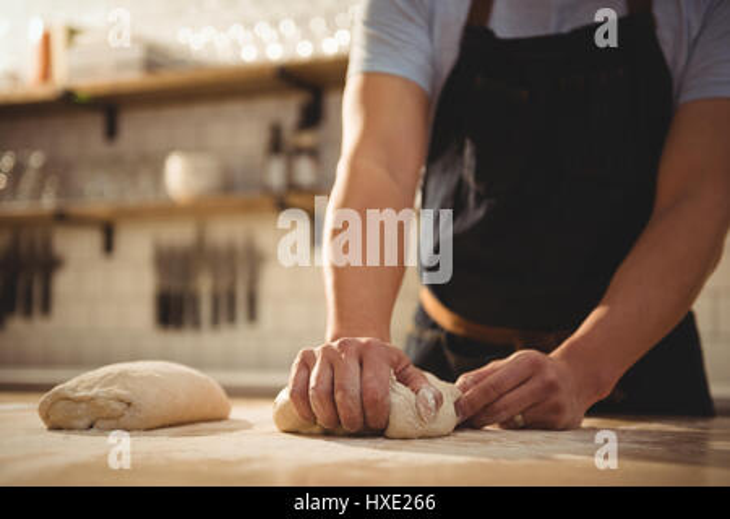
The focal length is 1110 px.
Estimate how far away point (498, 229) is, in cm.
154.0
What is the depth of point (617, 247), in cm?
152.9
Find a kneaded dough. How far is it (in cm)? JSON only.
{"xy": [135, 398], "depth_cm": 130.1}
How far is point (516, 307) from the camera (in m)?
1.527
